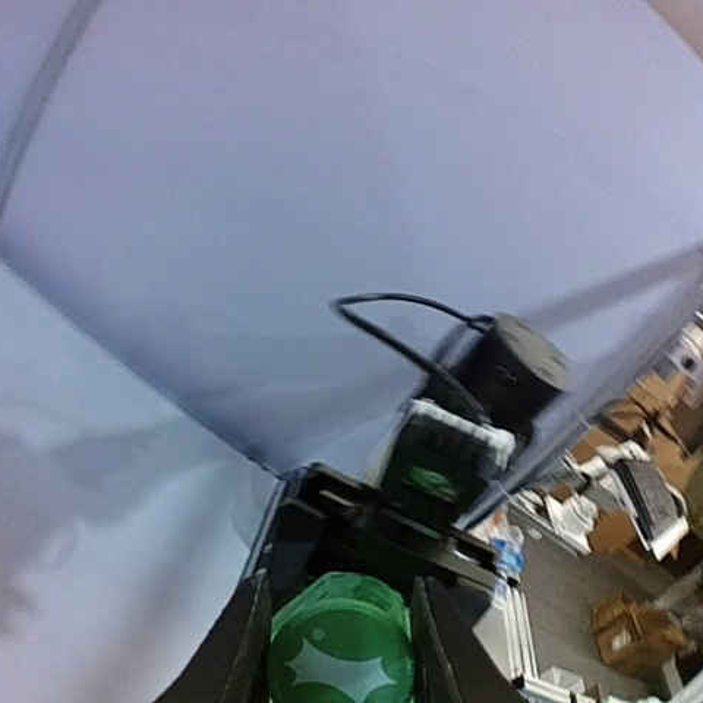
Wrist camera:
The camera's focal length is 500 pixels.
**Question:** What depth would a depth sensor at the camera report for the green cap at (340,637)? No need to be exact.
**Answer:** 8 centimeters

